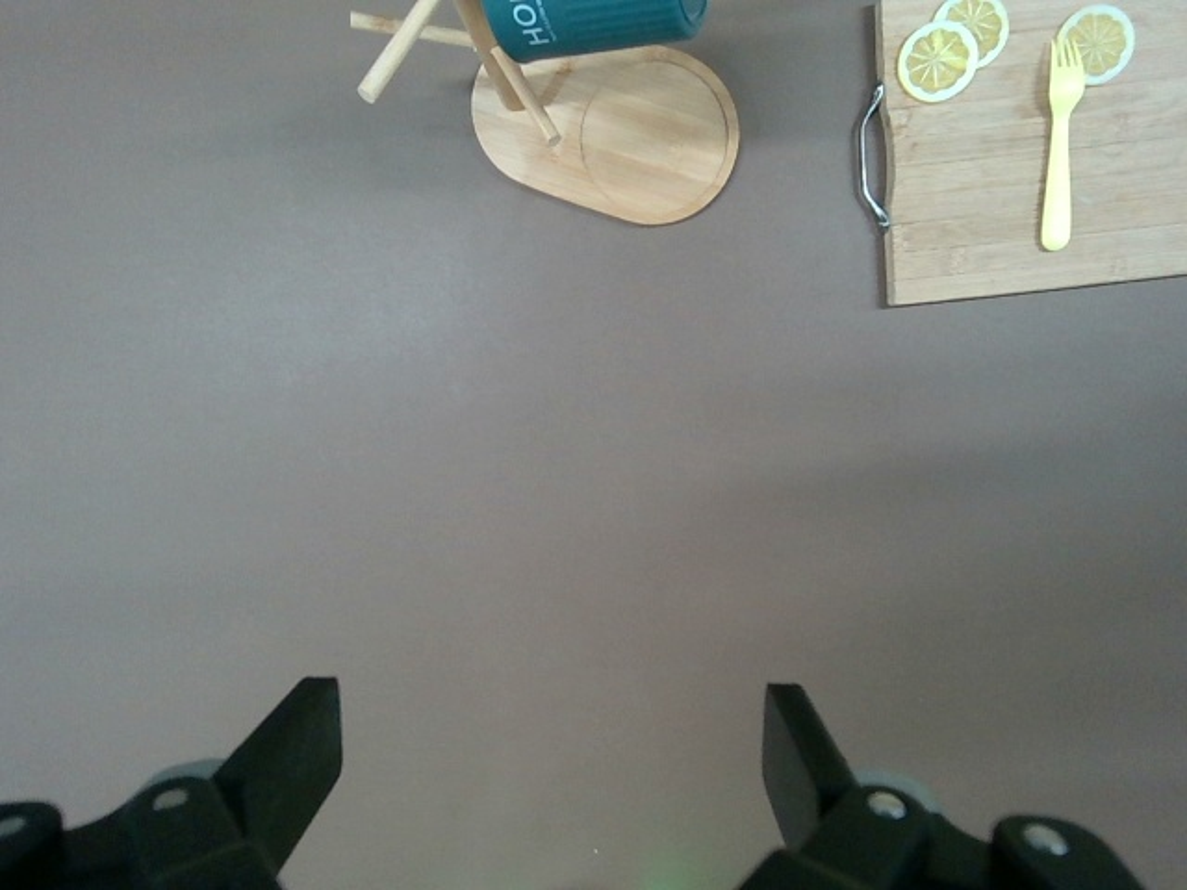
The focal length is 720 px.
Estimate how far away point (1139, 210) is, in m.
0.58
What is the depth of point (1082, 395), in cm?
61.9
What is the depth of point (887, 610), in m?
0.65
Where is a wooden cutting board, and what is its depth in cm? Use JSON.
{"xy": [967, 156], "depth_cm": 57.2}
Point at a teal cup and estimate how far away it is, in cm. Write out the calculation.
Pixel: (533, 28)
Opposite edges: (492, 31), (698, 31)
Size in the image = 698 - 492 = 206 px
True size: about 10.4 cm
Distance from the camera = focal length * true size / size in the image = 720 * 10.4 / 206 = 36.3 cm
